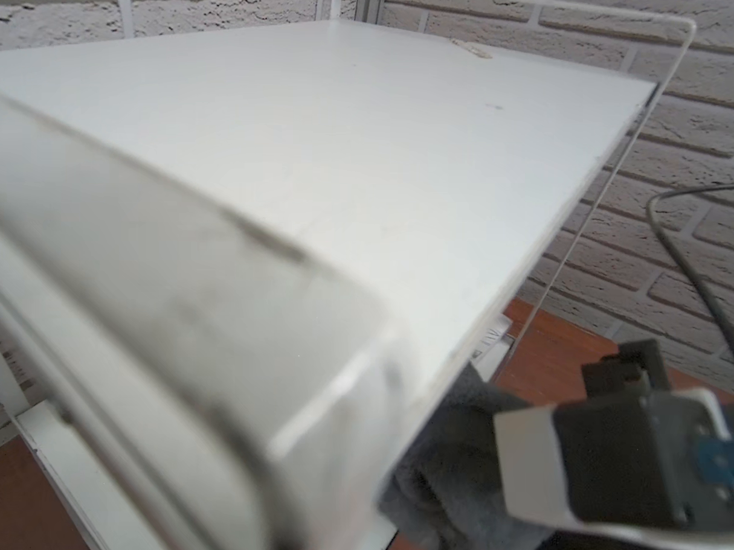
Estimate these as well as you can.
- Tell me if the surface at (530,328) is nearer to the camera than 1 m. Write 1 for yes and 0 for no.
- 1
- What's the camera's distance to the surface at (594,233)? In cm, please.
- Approx. 67 cm
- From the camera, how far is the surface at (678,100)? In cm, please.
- Approx. 58 cm
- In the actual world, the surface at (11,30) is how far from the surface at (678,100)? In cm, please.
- Approx. 70 cm
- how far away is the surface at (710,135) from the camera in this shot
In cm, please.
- Approx. 58 cm
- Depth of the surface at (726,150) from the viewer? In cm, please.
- Approx. 58 cm
